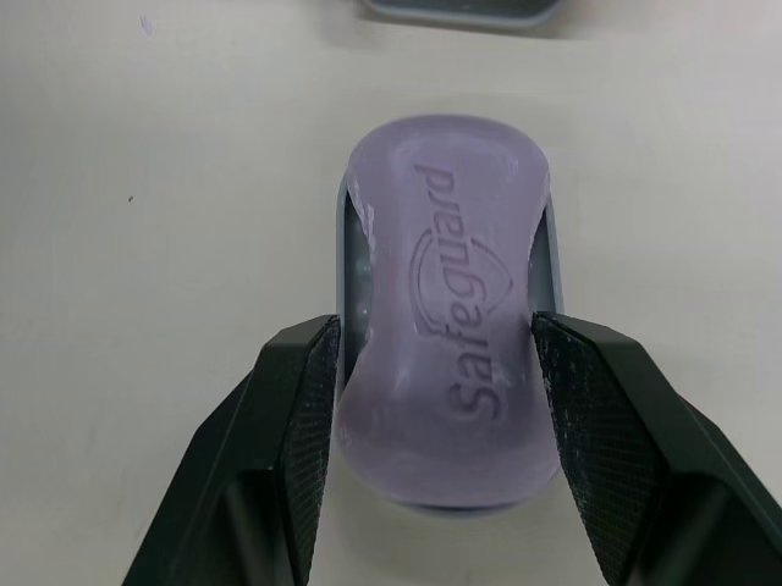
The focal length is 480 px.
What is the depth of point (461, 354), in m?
0.095
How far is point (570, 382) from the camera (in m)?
0.081
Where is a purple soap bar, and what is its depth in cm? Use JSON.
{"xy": [444, 420], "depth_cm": 8.9}
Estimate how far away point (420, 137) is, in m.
0.107
